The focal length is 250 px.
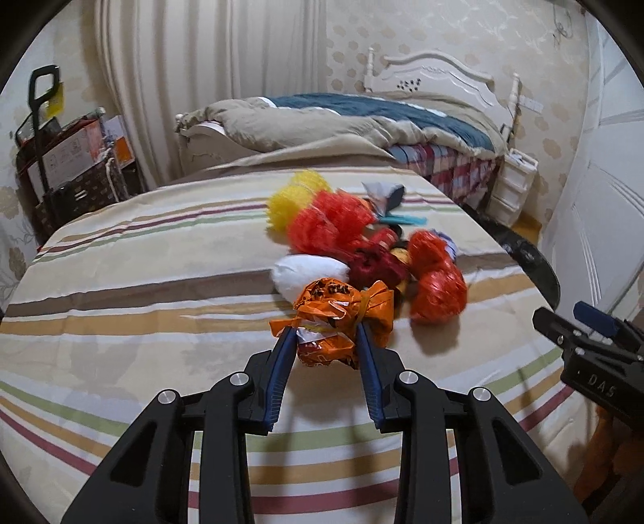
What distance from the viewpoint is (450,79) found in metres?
1.46

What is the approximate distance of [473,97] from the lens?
1.41 meters

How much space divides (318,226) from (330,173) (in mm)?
210

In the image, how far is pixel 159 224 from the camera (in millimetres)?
274

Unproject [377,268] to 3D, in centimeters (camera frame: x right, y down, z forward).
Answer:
(3.7, -0.1, 16.7)

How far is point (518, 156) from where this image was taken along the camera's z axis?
1.31 metres

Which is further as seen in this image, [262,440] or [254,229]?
[254,229]

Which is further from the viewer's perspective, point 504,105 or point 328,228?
point 504,105

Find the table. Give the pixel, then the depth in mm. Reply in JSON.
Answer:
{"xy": [141, 290], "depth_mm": 191}

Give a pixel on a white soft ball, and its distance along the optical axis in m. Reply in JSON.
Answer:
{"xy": [305, 274], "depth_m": 0.174}

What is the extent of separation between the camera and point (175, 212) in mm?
295

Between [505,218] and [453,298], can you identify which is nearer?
[453,298]

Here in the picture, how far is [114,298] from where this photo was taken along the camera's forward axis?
181 millimetres

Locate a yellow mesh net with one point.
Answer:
[298, 198]

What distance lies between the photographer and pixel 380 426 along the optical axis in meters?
0.06

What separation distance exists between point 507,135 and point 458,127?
0.98 meters

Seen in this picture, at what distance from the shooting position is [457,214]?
30.8 centimetres

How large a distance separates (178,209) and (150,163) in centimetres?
168.5

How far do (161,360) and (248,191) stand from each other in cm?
25.9

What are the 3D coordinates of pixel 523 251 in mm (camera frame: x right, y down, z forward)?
(434, -42, 405)
